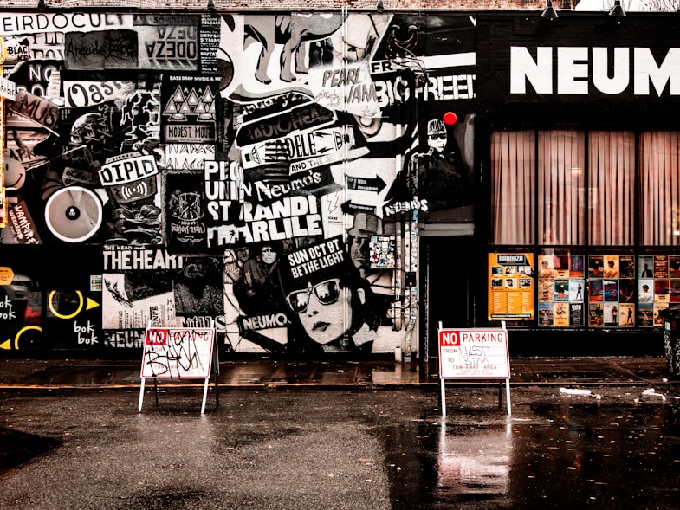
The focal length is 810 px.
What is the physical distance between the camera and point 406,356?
1702 centimetres

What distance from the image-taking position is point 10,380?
48.6ft

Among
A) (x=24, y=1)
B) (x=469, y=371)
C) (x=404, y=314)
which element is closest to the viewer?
(x=469, y=371)

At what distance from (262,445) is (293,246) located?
8130 mm

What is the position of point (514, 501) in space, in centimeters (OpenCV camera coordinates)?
(159, 224, 724)

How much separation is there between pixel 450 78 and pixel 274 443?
10.3 meters

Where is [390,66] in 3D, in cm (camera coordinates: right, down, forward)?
(108, -406, 1729)

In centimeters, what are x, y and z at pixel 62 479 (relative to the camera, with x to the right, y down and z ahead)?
(-274, 222, 810)

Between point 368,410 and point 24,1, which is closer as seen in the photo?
point 368,410

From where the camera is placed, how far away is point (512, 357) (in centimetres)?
1724

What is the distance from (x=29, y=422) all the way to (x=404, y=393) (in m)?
5.76

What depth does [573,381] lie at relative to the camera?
46.5 ft

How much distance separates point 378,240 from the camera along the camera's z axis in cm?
1710

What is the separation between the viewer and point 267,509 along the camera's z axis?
7075mm

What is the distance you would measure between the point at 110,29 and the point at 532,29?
29.8 ft

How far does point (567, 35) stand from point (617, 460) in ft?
36.6

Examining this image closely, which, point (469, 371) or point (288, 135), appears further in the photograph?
point (288, 135)

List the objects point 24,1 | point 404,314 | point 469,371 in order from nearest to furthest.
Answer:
point 469,371 → point 404,314 → point 24,1

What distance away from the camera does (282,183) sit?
684 inches

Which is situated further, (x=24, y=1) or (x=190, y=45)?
(x=24, y=1)

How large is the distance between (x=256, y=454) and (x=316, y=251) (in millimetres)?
8485

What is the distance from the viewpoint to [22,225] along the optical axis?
17594mm

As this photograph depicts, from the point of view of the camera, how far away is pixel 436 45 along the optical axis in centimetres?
1730
